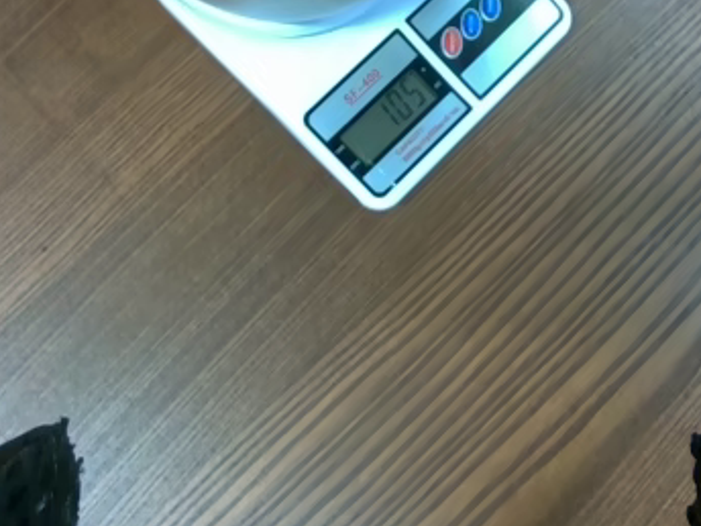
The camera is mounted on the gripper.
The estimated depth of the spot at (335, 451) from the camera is 333 mm.
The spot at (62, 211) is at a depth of 338 mm.
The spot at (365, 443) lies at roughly 334 mm from the camera.
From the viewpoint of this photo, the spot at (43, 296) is 335 mm away.
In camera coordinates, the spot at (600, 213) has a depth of 344 mm.
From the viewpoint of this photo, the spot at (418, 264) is 340 mm away.
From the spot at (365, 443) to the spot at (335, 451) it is 16 mm.
